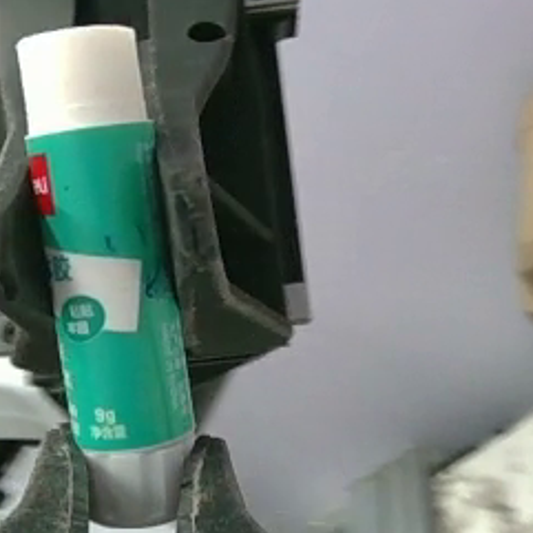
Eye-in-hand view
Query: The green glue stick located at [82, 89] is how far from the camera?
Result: 12.0 cm
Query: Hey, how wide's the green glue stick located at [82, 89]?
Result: 1.7 cm
